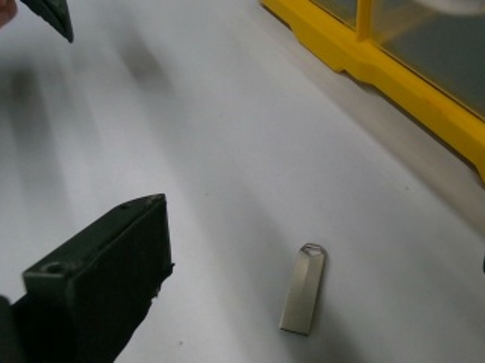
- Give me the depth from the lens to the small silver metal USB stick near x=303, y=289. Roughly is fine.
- 6 in.
